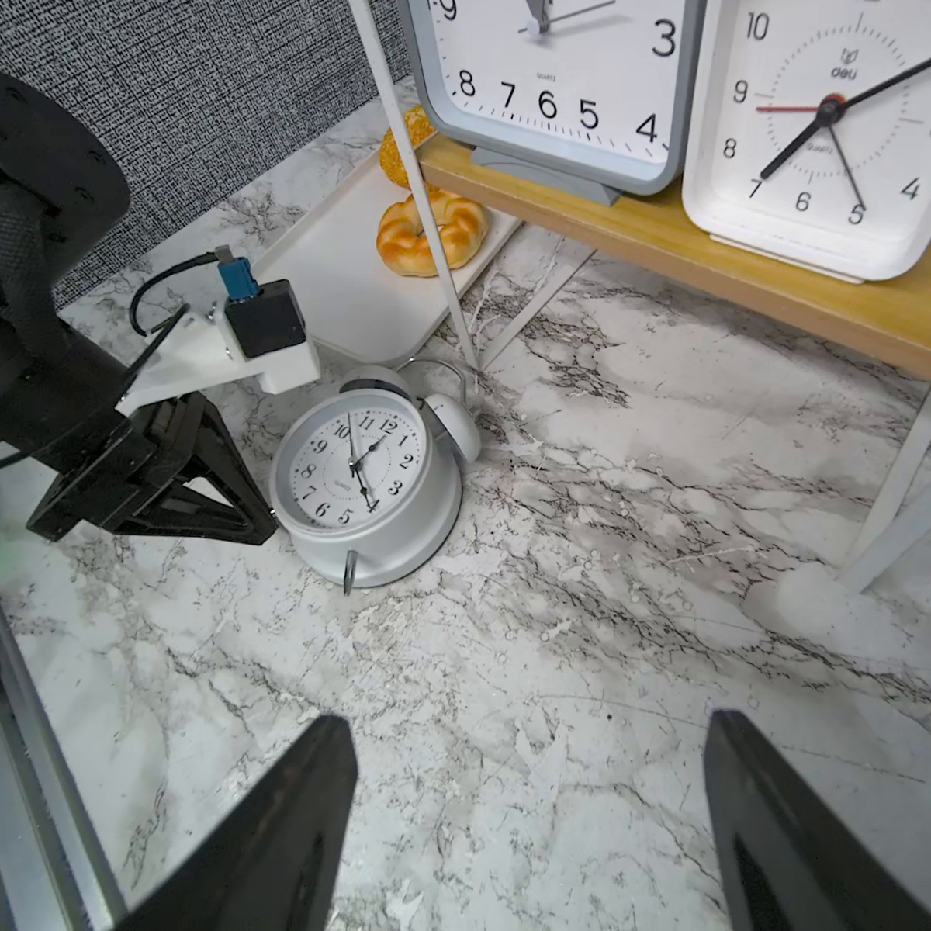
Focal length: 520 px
what in-plane offset gets the end effector aligned with the square white clock at pixel (849,95) in the wrist cam view
right 9.9 centimeters; up 10.8 centimeters
How far does the hand need to go straight ahead to be even with the square white clock at pixel (849,95)?
approximately 13.0 centimeters
